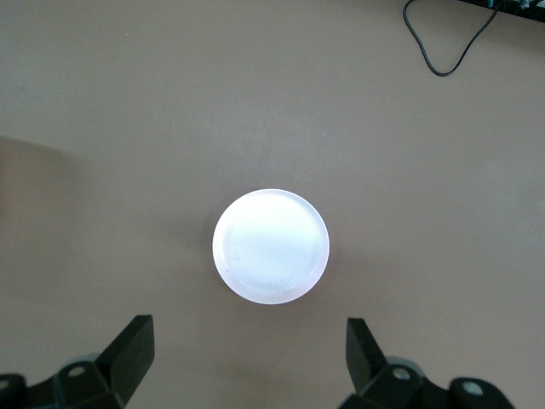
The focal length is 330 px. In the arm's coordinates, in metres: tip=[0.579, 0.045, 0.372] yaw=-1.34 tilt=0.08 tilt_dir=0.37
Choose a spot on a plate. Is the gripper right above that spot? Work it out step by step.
Plate: at (271, 239)
Where the gripper would land: (268, 233)
Gap right in the image: about 0.004 m
Gap up in the image: about -0.008 m
Image right, in the arm's axes = (cos(yaw), sin(yaw)) = (cos(-1.34), sin(-1.34)) = (0.229, -0.973)
Image up, in the arm's axes = (-sin(yaw), cos(yaw)) = (0.973, 0.229)
Move = gap right * image right + gap up * image up = 0.004 * (0.229, -0.973) + (-0.008) * (0.973, 0.229) = (-0.007, -0.006) m
New position = tip + move = (0.579, 0.045) + (-0.007, -0.006) = (0.572, 0.039) m
Distance to move = sqrt((-0.007)^2 + (-0.006)^2) = 0.009 m
Lined up (within 0.02 m)? 0.009 < 0.02, so yes
